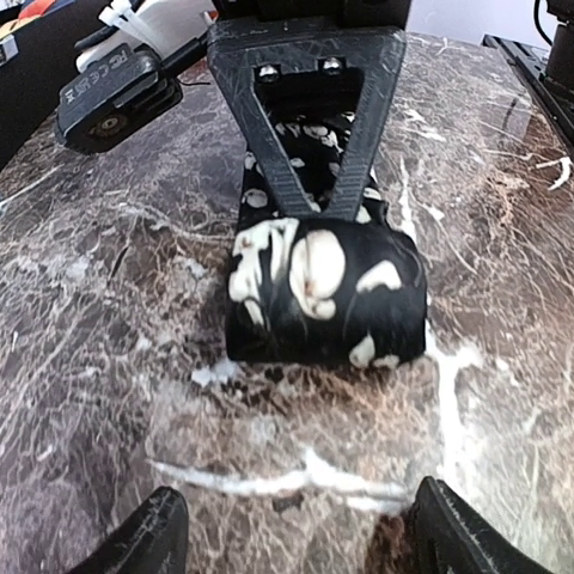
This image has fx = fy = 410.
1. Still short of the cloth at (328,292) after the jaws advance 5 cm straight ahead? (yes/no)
no
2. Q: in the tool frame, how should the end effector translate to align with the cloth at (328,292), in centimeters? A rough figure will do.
1 cm to the right and 5 cm up
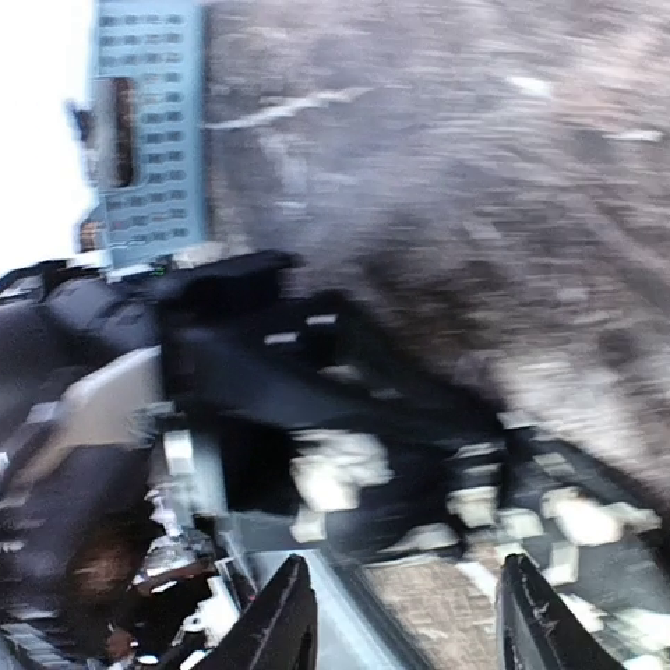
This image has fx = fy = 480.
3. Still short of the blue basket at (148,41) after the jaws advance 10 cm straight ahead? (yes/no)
yes
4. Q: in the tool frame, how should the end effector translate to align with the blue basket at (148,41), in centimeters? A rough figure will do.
18 cm to the left and 16 cm up
